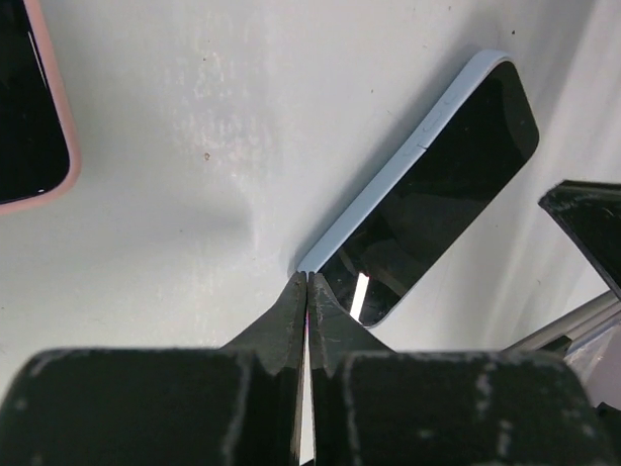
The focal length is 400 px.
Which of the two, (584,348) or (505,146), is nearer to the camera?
(505,146)

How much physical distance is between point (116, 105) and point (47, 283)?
0.065 meters

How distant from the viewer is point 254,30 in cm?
13.2

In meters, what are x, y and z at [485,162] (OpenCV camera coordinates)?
(0.094, -0.038, 0.211)

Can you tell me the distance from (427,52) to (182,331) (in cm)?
16.2

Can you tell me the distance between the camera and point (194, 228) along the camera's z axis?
0.153 metres

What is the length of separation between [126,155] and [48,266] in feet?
0.151

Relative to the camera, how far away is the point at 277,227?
174 mm

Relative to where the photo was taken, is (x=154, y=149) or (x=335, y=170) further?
(x=335, y=170)

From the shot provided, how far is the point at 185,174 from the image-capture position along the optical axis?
14.1cm

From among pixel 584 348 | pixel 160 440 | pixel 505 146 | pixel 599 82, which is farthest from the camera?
pixel 584 348

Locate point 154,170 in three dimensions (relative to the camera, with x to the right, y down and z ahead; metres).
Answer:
(-0.054, -0.022, 0.135)

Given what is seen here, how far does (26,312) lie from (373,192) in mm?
145

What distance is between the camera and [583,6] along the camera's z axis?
21.3cm

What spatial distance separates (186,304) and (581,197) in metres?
0.197

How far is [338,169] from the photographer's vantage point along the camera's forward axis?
17.6cm

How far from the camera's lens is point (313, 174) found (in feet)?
0.560

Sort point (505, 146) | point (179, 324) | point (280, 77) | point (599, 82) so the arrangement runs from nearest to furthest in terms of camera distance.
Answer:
1. point (280, 77)
2. point (179, 324)
3. point (505, 146)
4. point (599, 82)

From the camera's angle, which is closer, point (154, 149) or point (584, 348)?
point (154, 149)

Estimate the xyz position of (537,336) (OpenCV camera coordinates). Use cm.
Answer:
(24.4, 11.1, 42.2)

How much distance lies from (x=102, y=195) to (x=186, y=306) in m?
0.059

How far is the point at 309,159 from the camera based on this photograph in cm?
16.6

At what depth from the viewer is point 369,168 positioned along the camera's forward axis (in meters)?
0.186
